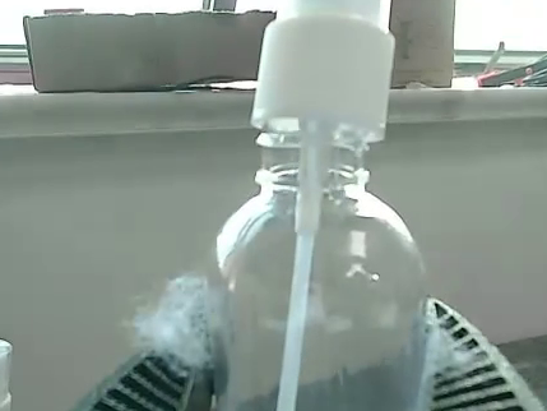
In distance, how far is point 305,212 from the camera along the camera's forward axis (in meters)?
0.097

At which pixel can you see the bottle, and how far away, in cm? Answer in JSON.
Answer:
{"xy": [314, 309], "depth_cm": 9.7}

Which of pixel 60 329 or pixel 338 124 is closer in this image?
pixel 338 124

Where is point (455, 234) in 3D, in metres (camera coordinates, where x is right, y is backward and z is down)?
(0.185, -0.591, 0.029)

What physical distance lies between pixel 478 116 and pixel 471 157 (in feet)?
0.165

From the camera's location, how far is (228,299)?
0.330 feet

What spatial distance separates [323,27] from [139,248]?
0.390 metres

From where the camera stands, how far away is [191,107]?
0.433m

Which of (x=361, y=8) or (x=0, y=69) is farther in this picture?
(x=0, y=69)

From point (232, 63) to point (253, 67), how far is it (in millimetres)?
16

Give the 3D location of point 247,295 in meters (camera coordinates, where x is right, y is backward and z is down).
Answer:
(-0.004, -0.099, 0.016)

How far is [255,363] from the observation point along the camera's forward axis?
9.7 centimetres

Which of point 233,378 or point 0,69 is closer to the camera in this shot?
point 233,378

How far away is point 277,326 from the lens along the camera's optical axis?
0.097 m

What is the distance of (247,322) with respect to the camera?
9.9 cm

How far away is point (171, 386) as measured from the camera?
94 mm

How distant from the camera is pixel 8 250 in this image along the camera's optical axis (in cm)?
41.9

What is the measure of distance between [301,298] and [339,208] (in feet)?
0.055
